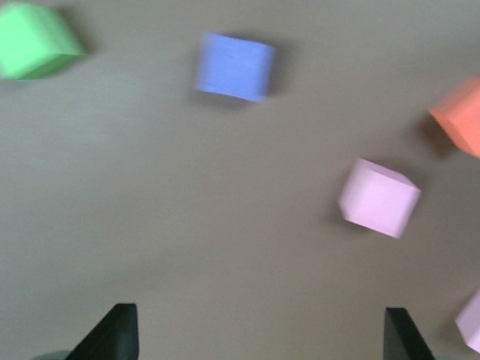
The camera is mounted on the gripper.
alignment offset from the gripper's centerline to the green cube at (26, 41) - left by 10 in, up by 7 in
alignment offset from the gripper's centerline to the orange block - right by 8 in, up by 4 in
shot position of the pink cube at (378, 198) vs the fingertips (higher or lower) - higher
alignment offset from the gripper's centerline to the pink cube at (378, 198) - right by 4 in, up by 0 in
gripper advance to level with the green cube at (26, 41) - 11 in
